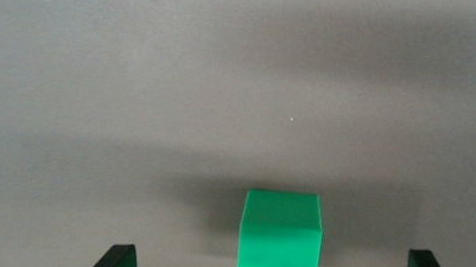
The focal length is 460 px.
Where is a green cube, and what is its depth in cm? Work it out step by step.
Location: (278, 246)
Endpoints: (238, 241), (320, 248)
Apparent size = sqrt((320 - 238)**2 + (248 - 241)**2) = 82 px
Actual size ~ 3.2 cm
Depth = focal length * actual size / apparent size = 460 * 3.2 / 82 = 18.0 cm
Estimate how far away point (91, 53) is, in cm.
19.4
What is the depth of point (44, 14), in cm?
19.0
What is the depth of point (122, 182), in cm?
20.7
